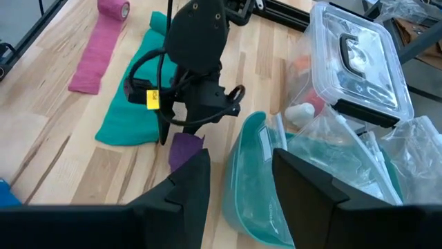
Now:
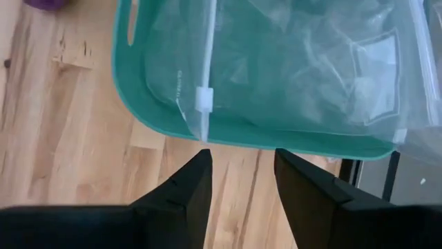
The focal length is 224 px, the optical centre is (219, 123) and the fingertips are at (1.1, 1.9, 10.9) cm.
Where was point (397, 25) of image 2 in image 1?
[376, 176]
